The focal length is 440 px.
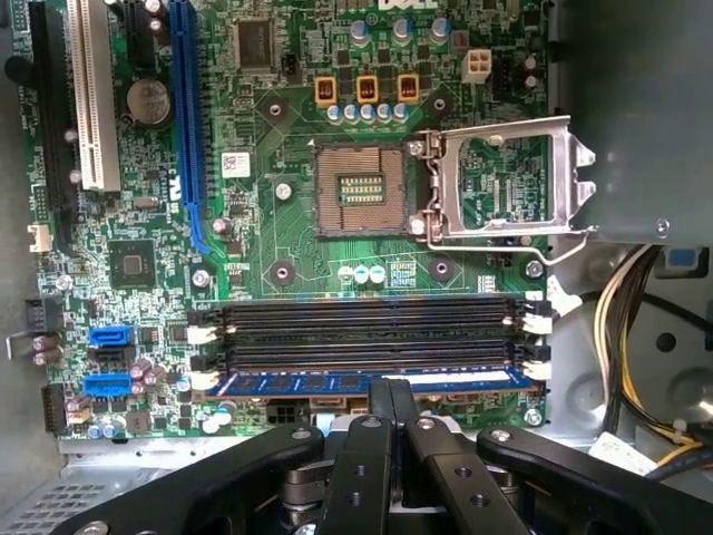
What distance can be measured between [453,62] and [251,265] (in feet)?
0.430

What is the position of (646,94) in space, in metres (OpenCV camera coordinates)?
(0.095, -0.059, 0.144)

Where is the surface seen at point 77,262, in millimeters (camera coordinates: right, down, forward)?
(-134, -5, 209)

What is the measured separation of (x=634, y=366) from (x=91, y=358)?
26.8cm

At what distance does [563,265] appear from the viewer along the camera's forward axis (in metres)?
0.214

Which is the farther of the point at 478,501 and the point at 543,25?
the point at 543,25

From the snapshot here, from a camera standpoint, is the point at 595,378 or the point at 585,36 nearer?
the point at 585,36

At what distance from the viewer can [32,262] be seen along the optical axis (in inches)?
8.17

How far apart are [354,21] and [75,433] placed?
23.8 centimetres

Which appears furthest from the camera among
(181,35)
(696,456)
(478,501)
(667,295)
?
(667,295)

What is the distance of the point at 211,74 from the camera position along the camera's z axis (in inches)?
7.87

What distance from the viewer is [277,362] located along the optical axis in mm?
207

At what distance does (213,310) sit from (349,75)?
4.81 inches

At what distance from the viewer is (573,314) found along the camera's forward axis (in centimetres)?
21.7

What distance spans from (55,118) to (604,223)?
0.239 meters

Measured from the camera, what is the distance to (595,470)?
0.092m

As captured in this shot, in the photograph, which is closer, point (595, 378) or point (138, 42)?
point (138, 42)

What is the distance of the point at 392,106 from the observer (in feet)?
0.653

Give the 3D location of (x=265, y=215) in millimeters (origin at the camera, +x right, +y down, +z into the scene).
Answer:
(-43, -27, 205)

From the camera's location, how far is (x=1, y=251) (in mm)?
194

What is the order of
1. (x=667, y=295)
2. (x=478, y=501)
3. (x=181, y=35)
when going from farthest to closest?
(x=667, y=295) → (x=181, y=35) → (x=478, y=501)

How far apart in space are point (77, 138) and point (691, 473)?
298 mm

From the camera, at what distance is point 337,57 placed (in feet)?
0.648
